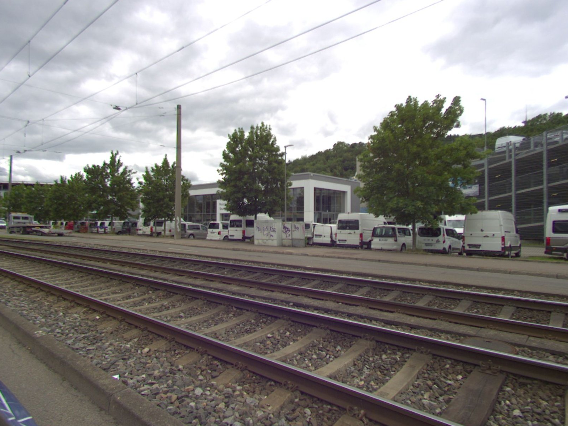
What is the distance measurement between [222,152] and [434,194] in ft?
52.9

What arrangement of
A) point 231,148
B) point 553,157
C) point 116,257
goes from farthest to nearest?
point 553,157 > point 231,148 > point 116,257

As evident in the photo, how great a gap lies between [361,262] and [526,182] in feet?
71.9

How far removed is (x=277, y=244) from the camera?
21.9 m

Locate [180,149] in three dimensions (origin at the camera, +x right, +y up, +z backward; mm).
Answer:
(-8729, 5141, -29546)

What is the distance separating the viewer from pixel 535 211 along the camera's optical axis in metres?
33.7

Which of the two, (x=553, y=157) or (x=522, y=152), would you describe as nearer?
(x=553, y=157)

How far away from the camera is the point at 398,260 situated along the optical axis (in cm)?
1446

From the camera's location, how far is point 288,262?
12592mm

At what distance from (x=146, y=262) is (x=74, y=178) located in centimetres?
4490

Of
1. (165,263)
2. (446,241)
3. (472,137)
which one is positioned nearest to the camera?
(165,263)

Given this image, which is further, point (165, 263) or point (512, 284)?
point (165, 263)

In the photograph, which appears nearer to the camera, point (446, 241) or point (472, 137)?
point (472, 137)

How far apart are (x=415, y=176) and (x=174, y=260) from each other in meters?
11.2

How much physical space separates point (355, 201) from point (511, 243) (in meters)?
28.1

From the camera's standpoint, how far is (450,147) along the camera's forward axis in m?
17.3

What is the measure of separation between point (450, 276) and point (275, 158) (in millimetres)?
17237

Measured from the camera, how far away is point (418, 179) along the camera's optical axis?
17.8 meters

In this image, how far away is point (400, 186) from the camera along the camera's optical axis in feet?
57.4

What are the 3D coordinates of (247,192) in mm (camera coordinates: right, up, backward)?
(-2505, 1376, -24266)

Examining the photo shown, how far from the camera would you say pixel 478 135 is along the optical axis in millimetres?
16985

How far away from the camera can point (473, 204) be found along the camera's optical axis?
1706 cm

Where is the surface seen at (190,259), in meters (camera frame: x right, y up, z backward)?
(-3.16, -1.52, -11.96)
